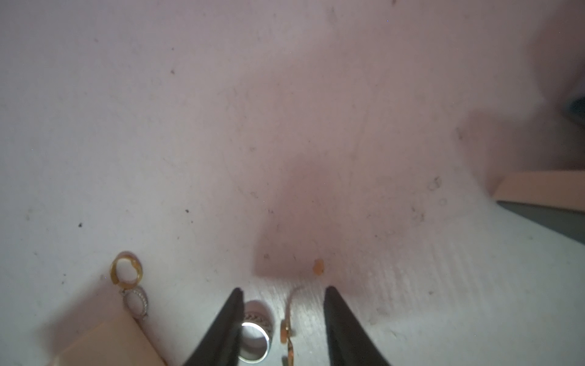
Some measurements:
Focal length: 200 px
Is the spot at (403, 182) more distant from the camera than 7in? No
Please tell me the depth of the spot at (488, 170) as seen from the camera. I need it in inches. 3.5
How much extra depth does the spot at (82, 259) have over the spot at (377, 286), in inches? 1.0
